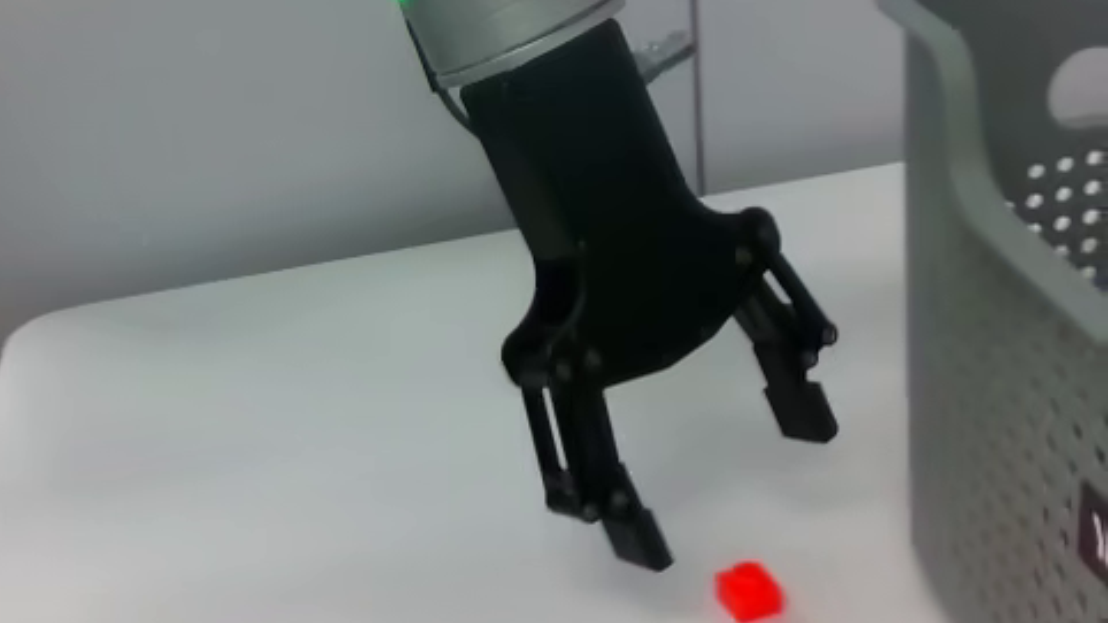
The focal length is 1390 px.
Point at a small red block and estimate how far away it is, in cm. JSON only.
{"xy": [750, 594], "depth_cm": 44.7}
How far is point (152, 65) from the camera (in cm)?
70.1
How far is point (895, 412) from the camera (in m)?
0.528
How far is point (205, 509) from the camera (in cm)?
54.1
